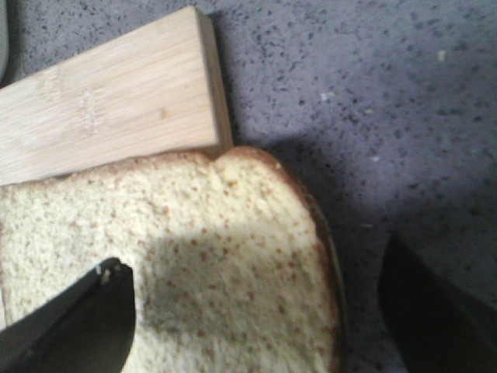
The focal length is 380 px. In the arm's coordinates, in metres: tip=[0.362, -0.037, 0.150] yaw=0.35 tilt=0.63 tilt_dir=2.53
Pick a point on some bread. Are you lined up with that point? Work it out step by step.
Bread: at (223, 238)
Going straight down, the gripper lands at: (260, 280)
Error right in the image ≈ -0.012 m
Error up in the image ≈ 0.013 m
Image right, in the arm's axes = (cos(yaw), sin(yaw)) = (cos(0.35), sin(0.35)) = (0.939, 0.343)
Image up, in the arm's axes = (-sin(yaw), cos(yaw)) = (-0.343, 0.939)
Move = error right × image right + error up × image up = -0.012 × (0.939, 0.343) + 0.013 × (-0.343, 0.939) = (-0.016, 0.008) m
Goal = tip + move = (0.362, -0.037) + (-0.016, 0.008) = (0.346, -0.029) m
Distance to move = √((-0.016)² + 0.008²) = 0.018 m
Lined up (within 0.02 m)? 0.018 < 0.02, so yes
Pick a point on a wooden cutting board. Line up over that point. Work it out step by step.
Wooden cutting board: at (144, 93)
Going straight down, the gripper lands at: (260, 280)
Error right in the image ≈ -0.057 m
Error up in the image ≈ 0.076 m
Image right, in the arm's axes = (cos(yaw), sin(yaw)) = (cos(0.35), sin(0.35)) = (0.939, 0.343)
Image up, in the arm's axes = (-sin(yaw), cos(yaw)) = (-0.343, 0.939)
Move = error right × image right + error up × image up = -0.057 × (0.939, 0.343) + 0.076 × (-0.343, 0.939) = (-0.080, 0.052) m
Goal = tip + move = (0.362, -0.037) + (-0.080, 0.052) = (0.282, 0.015) m
Distance to move = √((-0.080)² + 0.052²) = 0.095 m
Lined up to begin with (within 0.02 m)? 0.095 ≥ 0.02, so no
